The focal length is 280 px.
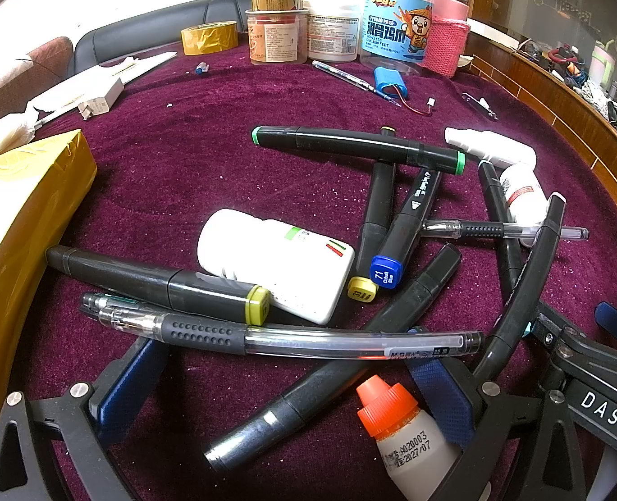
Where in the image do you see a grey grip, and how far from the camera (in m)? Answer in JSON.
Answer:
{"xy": [204, 332], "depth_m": 0.085}

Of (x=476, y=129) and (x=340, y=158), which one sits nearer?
(x=340, y=158)

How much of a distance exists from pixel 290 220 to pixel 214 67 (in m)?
0.317

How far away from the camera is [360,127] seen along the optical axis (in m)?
0.218

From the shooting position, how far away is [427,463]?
0.066 meters

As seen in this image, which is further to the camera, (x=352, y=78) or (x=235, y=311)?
(x=352, y=78)

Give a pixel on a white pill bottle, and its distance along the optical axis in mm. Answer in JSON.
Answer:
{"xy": [276, 265], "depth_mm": 98}

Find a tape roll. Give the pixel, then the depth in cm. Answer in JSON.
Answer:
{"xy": [209, 37], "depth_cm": 35.5}

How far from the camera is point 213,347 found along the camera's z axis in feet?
0.278

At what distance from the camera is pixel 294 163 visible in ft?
0.605

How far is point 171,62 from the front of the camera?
0.354m

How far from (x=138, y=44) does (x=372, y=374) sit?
63.74 inches

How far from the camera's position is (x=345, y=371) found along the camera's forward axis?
9.2 cm

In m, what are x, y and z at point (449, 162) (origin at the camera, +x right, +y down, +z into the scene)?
(0.083, -0.051, 0.143)

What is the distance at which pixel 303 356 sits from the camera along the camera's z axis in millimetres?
87

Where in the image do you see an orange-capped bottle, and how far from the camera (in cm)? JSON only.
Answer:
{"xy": [407, 436], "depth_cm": 7.6}

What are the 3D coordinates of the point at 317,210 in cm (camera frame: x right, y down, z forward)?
(0.5, -2.3, 15.7)

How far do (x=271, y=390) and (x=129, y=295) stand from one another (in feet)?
0.240

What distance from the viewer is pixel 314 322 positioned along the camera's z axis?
0.111 meters

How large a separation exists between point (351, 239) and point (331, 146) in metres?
0.066

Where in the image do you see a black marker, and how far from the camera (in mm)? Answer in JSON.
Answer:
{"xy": [335, 373], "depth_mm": 91}

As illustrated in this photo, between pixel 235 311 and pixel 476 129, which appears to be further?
pixel 476 129
